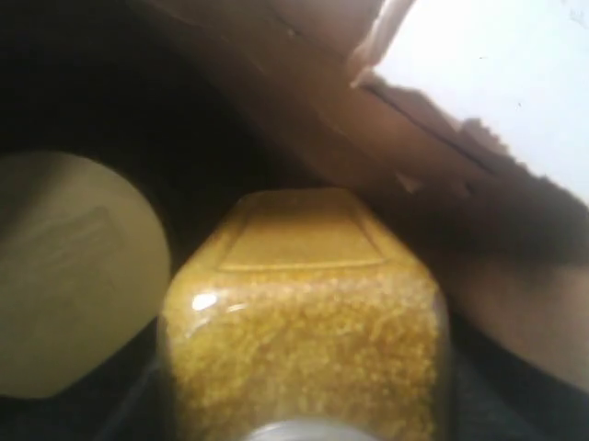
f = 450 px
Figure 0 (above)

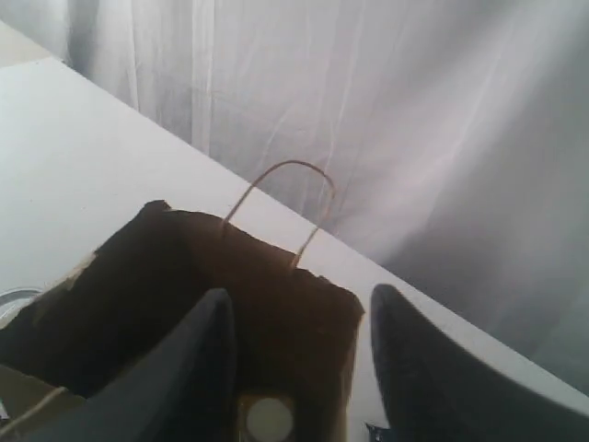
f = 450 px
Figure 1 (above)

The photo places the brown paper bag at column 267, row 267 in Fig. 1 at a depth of 35.9 cm.
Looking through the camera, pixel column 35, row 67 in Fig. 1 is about 108.5 cm away.
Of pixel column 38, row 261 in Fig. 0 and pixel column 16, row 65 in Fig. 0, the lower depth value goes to pixel column 38, row 261 in Fig. 0.
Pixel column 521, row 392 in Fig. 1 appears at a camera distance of 7.0 cm.
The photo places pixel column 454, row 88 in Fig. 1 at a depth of 62.7 cm.
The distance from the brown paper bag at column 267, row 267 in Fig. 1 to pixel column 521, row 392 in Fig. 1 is 29.5 cm.
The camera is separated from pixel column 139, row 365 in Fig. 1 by 8.3 cm.
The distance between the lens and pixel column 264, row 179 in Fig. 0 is 23.6 cm.
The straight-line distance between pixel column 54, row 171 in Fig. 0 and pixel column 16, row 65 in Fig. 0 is 6.9 cm.
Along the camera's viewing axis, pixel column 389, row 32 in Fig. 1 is 64.8 cm out.
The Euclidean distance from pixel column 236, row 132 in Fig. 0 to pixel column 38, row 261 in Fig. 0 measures 10.4 cm.
